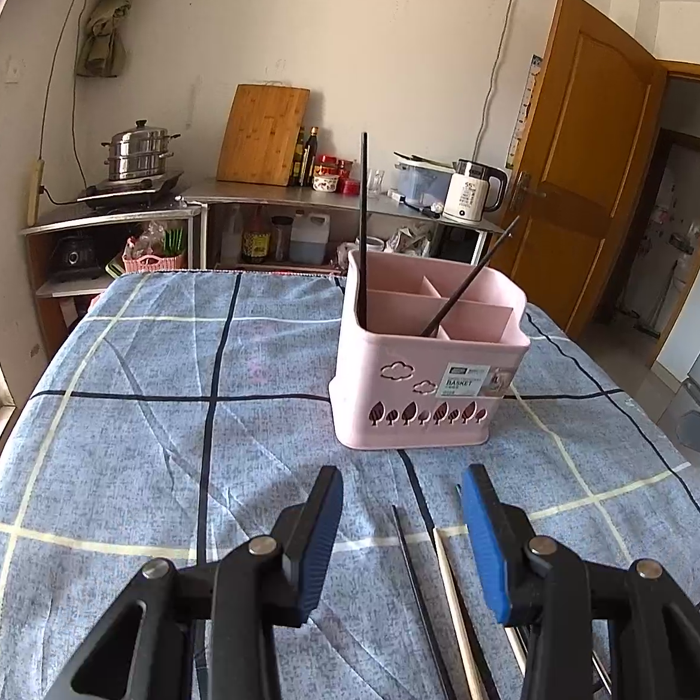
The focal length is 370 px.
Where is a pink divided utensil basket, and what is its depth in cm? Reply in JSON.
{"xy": [429, 382], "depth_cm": 28.4}
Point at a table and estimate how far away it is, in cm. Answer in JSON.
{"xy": [166, 423], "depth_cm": 26.5}
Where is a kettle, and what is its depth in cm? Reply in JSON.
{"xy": [474, 193], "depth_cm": 117.9}
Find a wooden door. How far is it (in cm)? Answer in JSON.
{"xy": [578, 165], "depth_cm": 128.5}
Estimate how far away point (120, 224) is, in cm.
95.1
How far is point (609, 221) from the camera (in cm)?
151.5
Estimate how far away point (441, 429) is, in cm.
32.2
